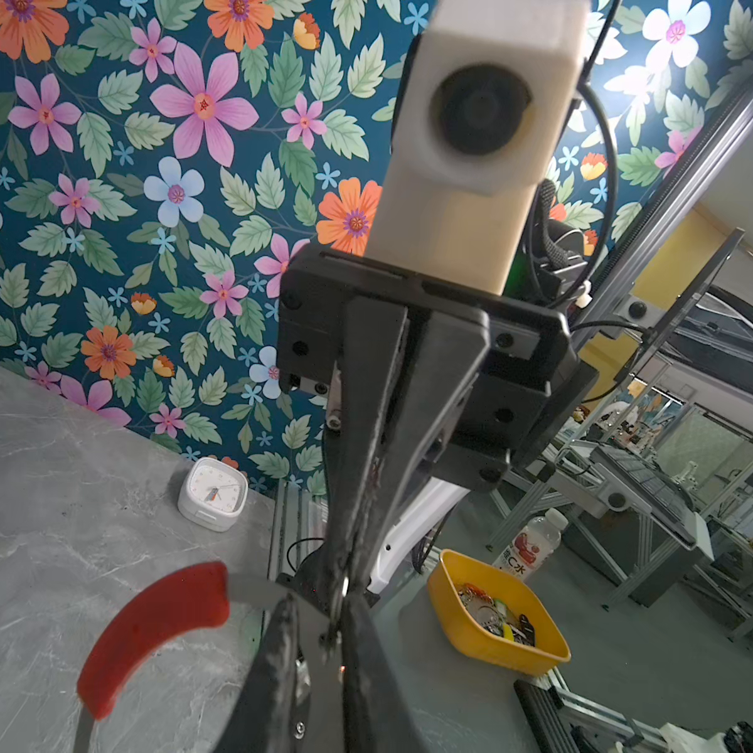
1. Would a gripper starting at the left edge of the image have more or less risk of hitting the yellow bin at pixel (529, 660) than one at the right edge? Return JSON.
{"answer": "less"}
2. With pixel columns counted from the left edge, is the yellow bin at pixel (529, 660)'s column minus the centre column positive or negative? Return JSON.
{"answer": "positive"}
